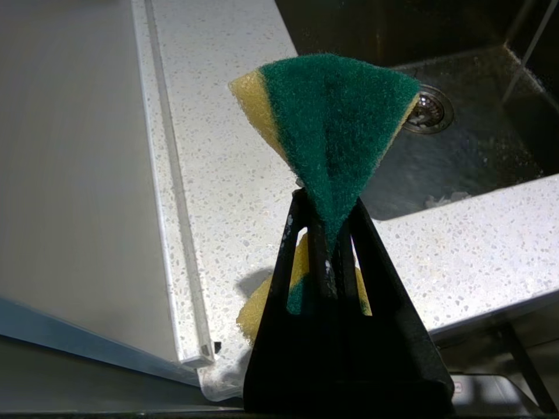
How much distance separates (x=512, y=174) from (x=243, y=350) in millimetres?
530

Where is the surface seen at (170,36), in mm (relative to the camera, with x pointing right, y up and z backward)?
(-120, 192, -422)

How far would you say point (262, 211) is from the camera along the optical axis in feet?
1.03

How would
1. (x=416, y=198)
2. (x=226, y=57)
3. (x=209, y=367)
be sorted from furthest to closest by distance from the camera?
(x=416, y=198) → (x=226, y=57) → (x=209, y=367)

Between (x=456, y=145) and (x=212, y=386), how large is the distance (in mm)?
549

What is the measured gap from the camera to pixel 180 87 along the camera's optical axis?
383mm

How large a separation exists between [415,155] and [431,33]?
232mm

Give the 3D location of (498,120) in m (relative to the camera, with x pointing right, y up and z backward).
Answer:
(0.378, 0.154, -0.633)

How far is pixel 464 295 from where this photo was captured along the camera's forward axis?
27.7 cm

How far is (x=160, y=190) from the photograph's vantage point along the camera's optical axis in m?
0.28

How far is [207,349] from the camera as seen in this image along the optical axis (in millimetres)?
256

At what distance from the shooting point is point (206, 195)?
32.2cm

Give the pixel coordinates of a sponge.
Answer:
(332, 128)

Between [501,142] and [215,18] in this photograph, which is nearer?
[215,18]

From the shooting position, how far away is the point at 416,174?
0.59 m

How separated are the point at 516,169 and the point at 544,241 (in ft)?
1.13

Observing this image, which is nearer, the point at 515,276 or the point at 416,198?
the point at 515,276

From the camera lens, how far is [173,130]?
1.166ft
